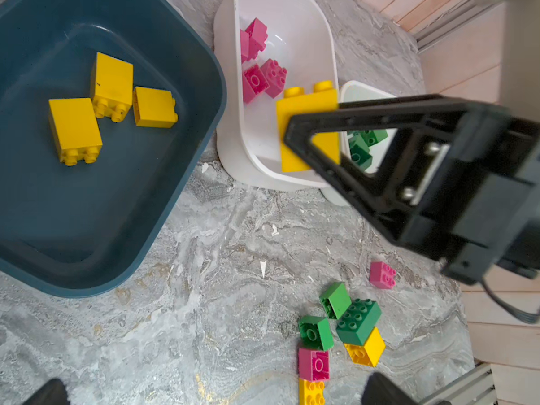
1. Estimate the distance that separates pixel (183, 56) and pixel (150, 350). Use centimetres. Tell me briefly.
I'd say 26.7 centimetres.
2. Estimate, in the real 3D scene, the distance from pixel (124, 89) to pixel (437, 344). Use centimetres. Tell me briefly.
Close to 65.0 centimetres.
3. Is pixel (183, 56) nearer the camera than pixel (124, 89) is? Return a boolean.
False
